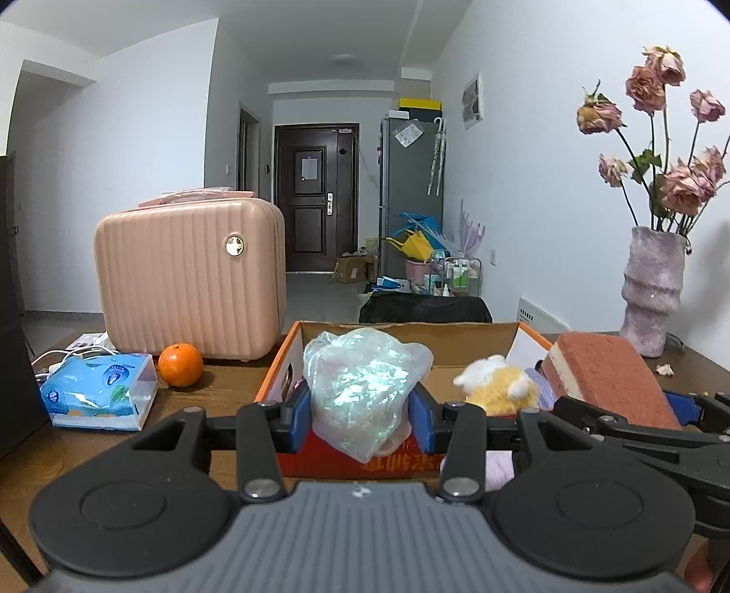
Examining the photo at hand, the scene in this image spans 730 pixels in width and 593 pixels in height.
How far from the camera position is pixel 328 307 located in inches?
132.23

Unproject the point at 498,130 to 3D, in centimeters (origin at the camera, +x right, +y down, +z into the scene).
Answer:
(75.1, -97.1, 161.1)

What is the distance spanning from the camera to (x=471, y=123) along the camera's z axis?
6.600 ft

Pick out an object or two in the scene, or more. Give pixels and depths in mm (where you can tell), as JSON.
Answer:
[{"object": "yellow-and-white plush toy", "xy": [495, 381], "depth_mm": 297}, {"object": "crumpled clear plastic bag", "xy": [363, 388]}, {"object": "brown table", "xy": [219, 388], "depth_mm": 410}, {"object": "scouring sponge", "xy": [607, 379], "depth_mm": 154}, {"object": "open cardboard box", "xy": [402, 461], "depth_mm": 262}]

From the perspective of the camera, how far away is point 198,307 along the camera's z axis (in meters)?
0.439

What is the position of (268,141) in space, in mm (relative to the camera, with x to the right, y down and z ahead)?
(-1272, -2198, 4095)

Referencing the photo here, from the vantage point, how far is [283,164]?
14.380ft

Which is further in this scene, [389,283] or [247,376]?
[389,283]

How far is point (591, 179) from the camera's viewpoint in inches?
35.40

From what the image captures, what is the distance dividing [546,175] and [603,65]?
0.569 metres

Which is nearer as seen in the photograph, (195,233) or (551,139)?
(195,233)

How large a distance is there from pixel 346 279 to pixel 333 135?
2.031 meters

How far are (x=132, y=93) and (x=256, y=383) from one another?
3.166m

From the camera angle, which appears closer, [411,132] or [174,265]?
[174,265]

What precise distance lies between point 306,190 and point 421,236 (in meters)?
2.481

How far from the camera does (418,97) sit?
3.172 metres

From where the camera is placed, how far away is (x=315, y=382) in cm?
13.8

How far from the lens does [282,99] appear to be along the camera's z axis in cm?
401.3
